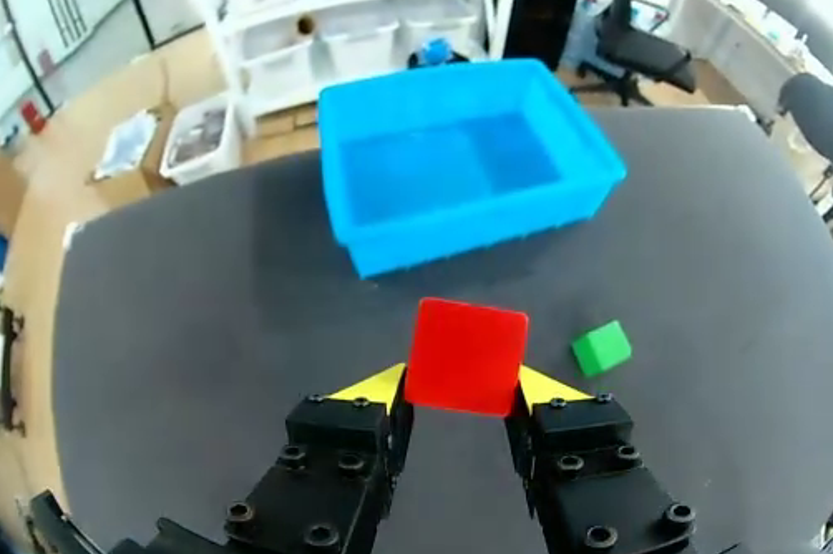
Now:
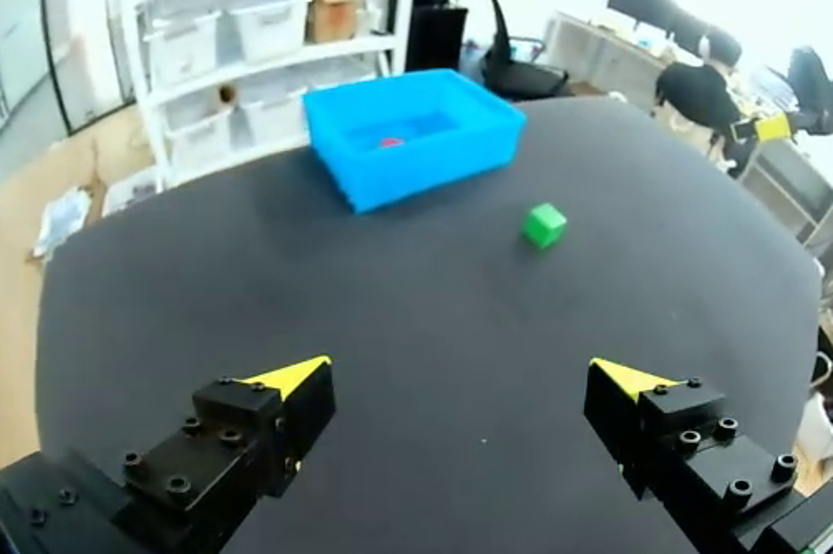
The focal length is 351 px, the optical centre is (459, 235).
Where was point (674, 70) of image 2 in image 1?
[803, 82]
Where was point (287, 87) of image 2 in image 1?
[380, 19]
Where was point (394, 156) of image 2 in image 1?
[411, 231]
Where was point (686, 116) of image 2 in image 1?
[806, 138]
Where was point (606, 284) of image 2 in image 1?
[646, 436]
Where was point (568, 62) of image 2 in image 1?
[691, 34]
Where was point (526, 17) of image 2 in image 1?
out of view
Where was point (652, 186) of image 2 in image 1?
[759, 274]
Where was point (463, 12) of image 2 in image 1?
out of view
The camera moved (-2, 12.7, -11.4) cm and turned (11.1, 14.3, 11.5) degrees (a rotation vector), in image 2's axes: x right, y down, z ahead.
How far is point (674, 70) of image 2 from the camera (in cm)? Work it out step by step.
In image 1: (803, 82)
Lens distortion: too large to triangulate
Depth by eye ≈ 133.6 cm
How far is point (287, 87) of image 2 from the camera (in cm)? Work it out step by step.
In image 1: (380, 19)
Lens distortion: too large to triangulate
Depth by eye ≈ 132.7 cm
